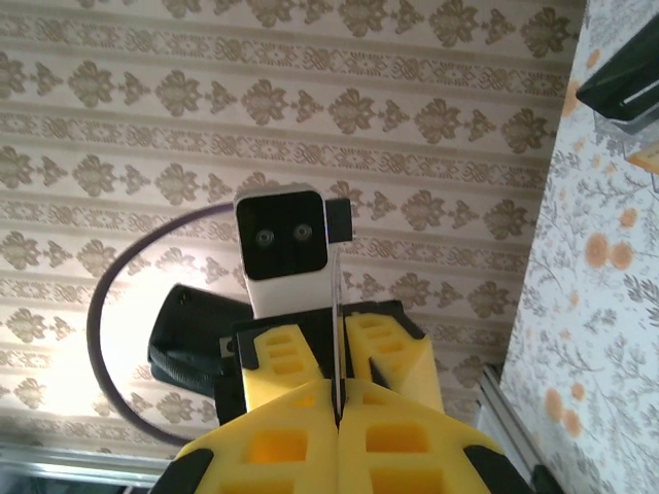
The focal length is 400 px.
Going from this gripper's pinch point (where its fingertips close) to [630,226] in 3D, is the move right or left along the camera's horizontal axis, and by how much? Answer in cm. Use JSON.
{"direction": "right", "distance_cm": 30.0}

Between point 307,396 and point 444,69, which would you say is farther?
point 444,69

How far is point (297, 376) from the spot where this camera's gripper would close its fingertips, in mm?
40

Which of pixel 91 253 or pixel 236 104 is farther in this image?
pixel 91 253

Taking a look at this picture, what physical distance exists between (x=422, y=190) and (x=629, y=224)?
30.1cm

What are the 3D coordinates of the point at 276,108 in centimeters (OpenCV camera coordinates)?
(-8.8, -21.6, 62.7)

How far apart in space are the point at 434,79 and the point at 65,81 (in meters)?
0.58

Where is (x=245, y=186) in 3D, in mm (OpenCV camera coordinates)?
(-142, -98, 657)

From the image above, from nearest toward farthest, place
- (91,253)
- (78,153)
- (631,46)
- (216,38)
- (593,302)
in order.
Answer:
(631,46) → (593,302) → (216,38) → (78,153) → (91,253)

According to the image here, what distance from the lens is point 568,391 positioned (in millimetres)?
474

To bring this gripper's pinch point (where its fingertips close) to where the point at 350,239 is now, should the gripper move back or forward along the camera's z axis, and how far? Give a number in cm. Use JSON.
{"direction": "forward", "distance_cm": 10.9}

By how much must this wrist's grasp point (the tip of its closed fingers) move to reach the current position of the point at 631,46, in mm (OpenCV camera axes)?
(199, -169, 172)

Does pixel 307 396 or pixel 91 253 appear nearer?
pixel 307 396

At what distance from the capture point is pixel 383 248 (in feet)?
2.22

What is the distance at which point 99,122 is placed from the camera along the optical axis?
641mm

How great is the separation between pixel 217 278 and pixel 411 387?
0.62 m

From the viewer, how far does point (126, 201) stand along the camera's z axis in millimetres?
670

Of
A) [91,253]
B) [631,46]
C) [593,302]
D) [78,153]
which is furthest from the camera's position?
[91,253]

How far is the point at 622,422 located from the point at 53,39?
897 millimetres

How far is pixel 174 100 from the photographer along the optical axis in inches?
24.73

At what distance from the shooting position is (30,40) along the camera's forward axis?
618mm

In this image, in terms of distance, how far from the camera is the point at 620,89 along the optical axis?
11.24 inches

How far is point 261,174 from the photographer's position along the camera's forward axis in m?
0.65

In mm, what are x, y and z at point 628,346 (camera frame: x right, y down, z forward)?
(289, 97, 388)

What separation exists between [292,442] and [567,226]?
54.1cm

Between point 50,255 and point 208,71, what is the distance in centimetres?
42.9

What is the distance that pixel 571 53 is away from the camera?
594 mm
